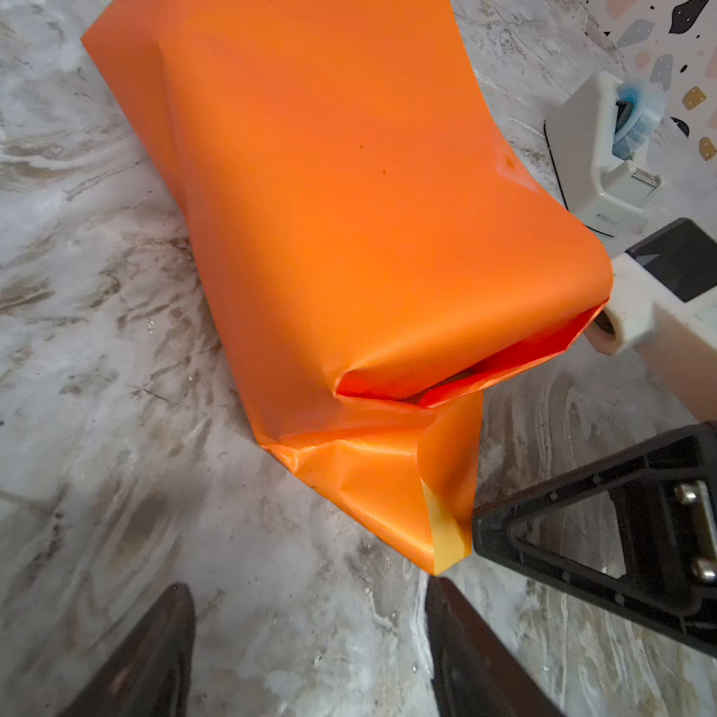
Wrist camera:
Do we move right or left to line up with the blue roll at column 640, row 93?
Right

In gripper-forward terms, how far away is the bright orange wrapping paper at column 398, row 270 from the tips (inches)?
Approximately 2.2in

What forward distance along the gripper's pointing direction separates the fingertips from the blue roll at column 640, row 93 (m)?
Approximately 0.291m

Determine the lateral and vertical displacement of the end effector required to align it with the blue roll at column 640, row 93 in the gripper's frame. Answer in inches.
Right: 9.6in and up: 5.0in

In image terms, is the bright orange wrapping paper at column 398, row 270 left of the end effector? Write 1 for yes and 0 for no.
0

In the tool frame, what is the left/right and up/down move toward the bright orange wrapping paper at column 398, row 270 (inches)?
Right: 1.0in and up: 2.4in

